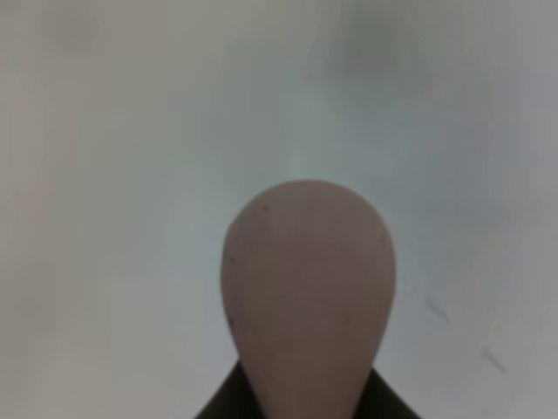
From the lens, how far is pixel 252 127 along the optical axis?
0.304 meters

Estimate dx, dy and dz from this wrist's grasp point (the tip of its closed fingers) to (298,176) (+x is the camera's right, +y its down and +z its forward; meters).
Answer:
(0.008, -0.051, 0.179)

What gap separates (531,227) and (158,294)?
0.209 metres

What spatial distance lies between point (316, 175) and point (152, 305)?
123 mm

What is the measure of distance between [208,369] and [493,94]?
0.218 m

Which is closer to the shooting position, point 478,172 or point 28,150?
point 478,172

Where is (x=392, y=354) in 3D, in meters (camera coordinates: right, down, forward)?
(0.063, 0.077, 0.286)

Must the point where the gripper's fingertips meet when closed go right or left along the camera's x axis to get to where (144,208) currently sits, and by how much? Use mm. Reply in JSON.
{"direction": "left", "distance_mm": 84}

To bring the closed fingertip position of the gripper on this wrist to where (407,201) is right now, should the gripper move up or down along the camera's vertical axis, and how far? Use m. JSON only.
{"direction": "up", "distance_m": 0.037}

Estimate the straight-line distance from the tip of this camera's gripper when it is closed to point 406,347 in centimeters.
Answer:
18.2

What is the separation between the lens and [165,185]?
31.2 cm

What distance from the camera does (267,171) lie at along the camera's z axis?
0.302 m

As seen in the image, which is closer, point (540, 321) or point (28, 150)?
point (540, 321)

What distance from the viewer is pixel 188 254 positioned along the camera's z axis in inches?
12.13

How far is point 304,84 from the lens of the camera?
300mm

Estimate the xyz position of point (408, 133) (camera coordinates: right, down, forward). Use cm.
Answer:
(7.2, -4.4, 28.9)

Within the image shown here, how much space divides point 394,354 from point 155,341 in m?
0.137

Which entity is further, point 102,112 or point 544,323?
point 102,112

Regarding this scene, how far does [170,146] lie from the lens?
1.025ft

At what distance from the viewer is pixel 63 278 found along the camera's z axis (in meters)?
0.321

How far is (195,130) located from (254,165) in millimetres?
41

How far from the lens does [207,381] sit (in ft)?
0.992

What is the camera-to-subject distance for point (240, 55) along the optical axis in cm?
30.7

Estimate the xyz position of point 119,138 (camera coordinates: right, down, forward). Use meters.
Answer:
(-0.095, -0.045, 0.318)

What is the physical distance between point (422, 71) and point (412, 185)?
0.063 meters
